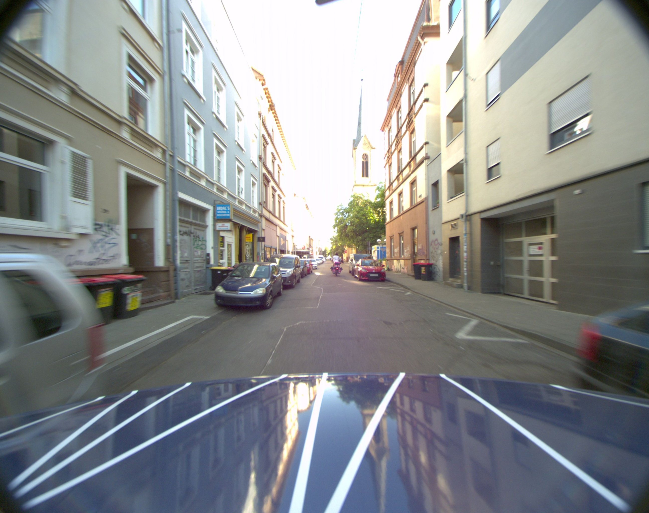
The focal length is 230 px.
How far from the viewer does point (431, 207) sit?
45.5 feet

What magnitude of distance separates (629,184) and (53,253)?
11.9 m

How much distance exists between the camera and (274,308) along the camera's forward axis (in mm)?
7821

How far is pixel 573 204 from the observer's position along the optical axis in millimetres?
5774

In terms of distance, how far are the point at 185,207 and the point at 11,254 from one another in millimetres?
5525

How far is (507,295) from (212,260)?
42.0 feet

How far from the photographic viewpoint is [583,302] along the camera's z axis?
5.54 m

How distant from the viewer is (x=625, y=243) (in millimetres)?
4780

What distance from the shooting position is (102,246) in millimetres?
5638

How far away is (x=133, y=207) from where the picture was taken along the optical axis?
7406 mm

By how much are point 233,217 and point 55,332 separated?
41.0ft

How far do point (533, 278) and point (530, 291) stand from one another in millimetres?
541

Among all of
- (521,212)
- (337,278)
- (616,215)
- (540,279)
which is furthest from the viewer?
(337,278)

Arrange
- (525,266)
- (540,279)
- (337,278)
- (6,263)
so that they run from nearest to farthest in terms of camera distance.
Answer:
1. (6,263)
2. (525,266)
3. (540,279)
4. (337,278)

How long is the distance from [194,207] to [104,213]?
12.6 feet

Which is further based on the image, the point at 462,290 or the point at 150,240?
the point at 462,290

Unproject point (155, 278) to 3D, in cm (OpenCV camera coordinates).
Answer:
(-550, 64, 738)

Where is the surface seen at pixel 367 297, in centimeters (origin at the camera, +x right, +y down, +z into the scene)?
(168, 156, 922)

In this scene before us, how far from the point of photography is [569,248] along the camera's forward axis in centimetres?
587

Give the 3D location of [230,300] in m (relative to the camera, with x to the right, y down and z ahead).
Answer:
(-2.67, 1.15, 6.39)

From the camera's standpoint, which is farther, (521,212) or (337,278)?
(337,278)

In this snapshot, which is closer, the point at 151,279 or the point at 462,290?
the point at 151,279

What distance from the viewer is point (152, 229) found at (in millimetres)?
7391
